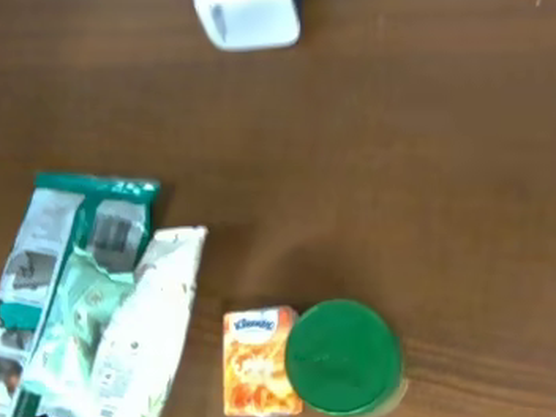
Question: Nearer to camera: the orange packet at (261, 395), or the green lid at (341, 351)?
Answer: green lid

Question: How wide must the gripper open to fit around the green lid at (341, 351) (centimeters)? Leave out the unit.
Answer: 6.6

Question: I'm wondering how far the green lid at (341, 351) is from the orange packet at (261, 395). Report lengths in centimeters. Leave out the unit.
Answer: 9.4

